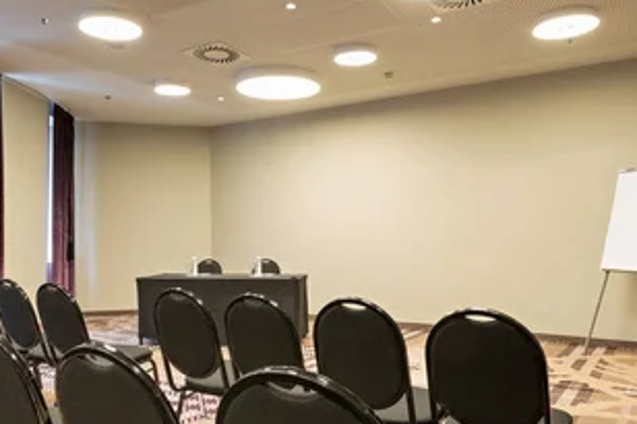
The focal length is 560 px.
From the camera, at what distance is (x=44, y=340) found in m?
3.46

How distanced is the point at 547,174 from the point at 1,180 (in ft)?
21.5

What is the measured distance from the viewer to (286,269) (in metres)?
8.89

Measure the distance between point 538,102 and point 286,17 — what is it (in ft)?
11.9

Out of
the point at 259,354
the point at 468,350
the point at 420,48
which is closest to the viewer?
the point at 468,350

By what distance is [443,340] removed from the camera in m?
2.07

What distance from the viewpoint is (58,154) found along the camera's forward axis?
821 cm

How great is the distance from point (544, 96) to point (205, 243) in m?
5.63

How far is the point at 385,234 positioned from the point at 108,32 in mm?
4593

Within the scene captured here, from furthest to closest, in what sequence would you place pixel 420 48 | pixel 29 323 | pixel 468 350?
pixel 420 48
pixel 29 323
pixel 468 350

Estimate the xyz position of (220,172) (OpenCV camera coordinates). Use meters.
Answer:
(-1.70, -0.65, 9.54)

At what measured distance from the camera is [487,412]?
206cm

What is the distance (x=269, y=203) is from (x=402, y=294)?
8.65 feet

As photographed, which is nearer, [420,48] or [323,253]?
[420,48]

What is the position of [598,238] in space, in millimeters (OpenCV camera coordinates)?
(3189, 333, 6608)

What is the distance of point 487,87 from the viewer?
7.39 meters

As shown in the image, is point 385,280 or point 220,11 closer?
point 220,11

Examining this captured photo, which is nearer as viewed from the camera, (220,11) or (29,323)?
(29,323)

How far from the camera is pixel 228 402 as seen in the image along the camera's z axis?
3.76 ft

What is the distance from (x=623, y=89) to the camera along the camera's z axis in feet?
21.6

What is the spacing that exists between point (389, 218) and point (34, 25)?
4.97 m

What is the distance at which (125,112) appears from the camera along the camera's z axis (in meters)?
8.44

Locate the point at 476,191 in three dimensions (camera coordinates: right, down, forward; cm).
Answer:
(201, -24, 735)
